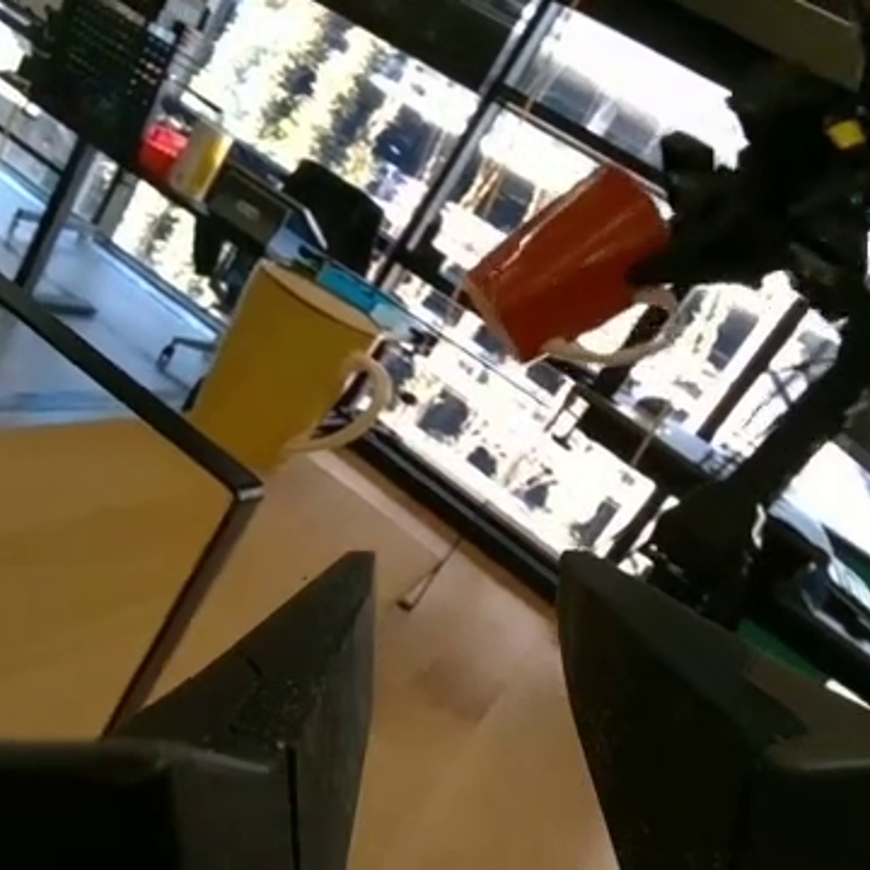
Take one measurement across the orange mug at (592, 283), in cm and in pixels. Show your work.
Real size ≈ 12.5 cm
Endpoints: (508, 345), (668, 229)
Size in pixels = √((668 - 508)² + (345 - 229)²) = 198 px
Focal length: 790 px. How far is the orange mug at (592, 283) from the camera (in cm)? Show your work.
Distance from the camera = focal length × real size / size in pixels = 790 × 12.5 / 198 = 49.9 cm
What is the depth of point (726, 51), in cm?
294.3
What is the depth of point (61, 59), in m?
2.16
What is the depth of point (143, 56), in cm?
211.7
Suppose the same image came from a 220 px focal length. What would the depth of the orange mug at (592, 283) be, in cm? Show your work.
Distance from the camera = focal length × real size / size in pixels = 220 × 12.5 / 198 = 13.9 cm
